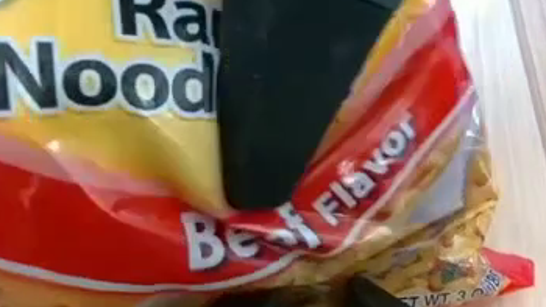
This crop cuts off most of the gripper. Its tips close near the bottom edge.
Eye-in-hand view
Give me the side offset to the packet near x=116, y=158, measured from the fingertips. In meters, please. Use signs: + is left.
0.030

